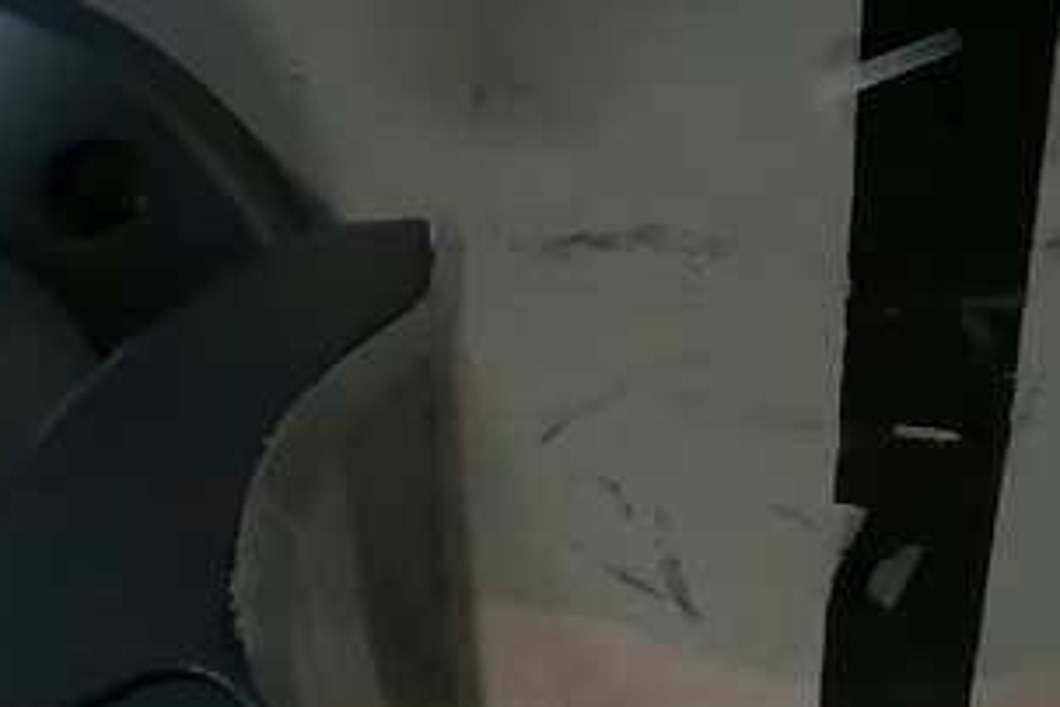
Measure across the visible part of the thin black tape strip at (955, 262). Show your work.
True size: about 2.0 cm
Edges: (849, 250), (1026, 271)
Apparent size = sqrt((1026 - 849)^2 + (271 - 250)^2) = 178 px
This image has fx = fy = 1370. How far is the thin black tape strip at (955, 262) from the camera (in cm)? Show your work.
Distance = focal length * true size / apparent size = 1370 * 2.0 / 178 = 15.4 cm
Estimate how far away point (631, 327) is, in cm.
17.6
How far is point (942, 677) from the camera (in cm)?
18.9
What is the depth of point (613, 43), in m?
0.158
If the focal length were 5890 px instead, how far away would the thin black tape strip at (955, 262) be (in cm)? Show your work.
Distance = focal length * true size / apparent size = 5890 * 2.0 / 178 = 66.2 cm
